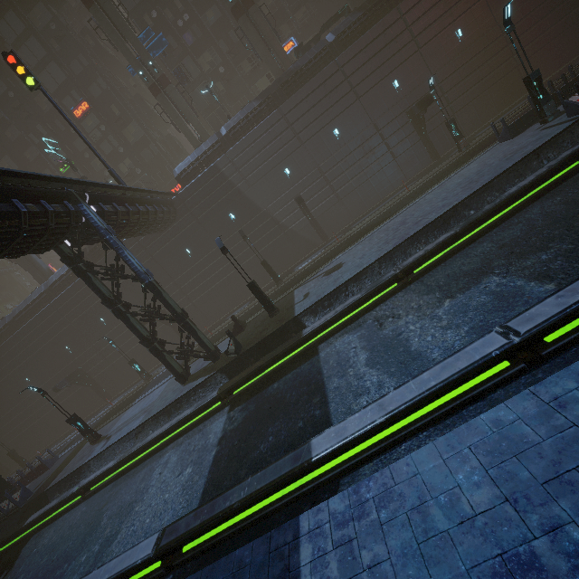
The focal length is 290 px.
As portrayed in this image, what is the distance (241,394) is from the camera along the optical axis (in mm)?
13727

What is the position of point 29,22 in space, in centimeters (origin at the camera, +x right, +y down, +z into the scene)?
(-2982, -3065, 3319)

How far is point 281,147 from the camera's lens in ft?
85.8

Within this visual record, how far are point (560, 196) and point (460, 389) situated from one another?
9140mm

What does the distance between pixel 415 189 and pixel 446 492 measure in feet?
70.2

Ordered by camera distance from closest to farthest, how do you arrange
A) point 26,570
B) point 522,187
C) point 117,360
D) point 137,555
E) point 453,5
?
point 137,555 < point 522,187 < point 26,570 < point 453,5 < point 117,360

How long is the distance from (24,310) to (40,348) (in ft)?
14.4

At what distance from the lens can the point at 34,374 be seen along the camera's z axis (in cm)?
3269

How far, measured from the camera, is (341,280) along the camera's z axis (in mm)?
14750

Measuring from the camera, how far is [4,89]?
33812mm

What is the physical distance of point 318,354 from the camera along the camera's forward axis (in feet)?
40.2

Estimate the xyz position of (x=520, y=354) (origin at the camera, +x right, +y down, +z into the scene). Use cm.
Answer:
(479, 134, 600)

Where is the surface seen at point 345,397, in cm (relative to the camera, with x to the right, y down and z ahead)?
(170, 330, 883)

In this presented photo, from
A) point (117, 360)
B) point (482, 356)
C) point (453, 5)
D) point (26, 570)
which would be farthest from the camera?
point (117, 360)

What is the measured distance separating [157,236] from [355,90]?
2235cm

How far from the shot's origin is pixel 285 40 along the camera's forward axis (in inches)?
1345

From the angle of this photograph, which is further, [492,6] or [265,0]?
[265,0]

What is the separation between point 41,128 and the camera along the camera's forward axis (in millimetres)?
34906

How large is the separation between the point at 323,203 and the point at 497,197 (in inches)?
664

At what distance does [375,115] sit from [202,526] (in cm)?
2968

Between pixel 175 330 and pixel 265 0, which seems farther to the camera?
pixel 265 0

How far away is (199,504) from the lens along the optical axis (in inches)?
357
